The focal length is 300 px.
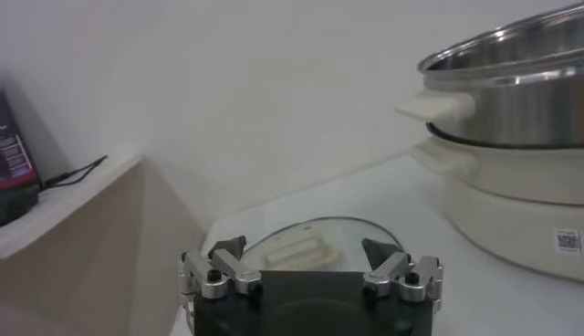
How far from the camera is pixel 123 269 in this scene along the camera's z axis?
0.724 meters

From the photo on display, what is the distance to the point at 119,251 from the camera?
70.8cm

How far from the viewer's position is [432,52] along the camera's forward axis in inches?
22.93

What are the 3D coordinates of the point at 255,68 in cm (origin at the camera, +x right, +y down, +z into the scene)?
(-7.5, -19.7, 58.4)

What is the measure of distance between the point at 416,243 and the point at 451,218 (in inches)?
2.28

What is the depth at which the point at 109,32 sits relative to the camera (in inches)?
21.79

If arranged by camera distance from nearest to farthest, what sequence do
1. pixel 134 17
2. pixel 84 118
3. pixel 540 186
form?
pixel 540 186 < pixel 134 17 < pixel 84 118

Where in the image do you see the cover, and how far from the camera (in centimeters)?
(306, 245), 38.9 centimeters

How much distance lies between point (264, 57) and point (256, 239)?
34.5 cm

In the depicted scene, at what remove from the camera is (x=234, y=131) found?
2.056ft

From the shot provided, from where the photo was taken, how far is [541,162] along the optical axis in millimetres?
246

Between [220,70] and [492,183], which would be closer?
[492,183]

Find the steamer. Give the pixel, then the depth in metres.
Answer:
(516, 109), 0.241 metres

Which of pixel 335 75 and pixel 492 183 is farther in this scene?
pixel 335 75

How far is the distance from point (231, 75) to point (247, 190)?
9.74 inches

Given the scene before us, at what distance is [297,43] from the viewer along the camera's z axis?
570 mm

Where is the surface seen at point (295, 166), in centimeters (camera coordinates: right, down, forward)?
(0.4, -0.5, 65.8)

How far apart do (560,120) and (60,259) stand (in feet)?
3.042

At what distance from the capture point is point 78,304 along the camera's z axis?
2.451ft
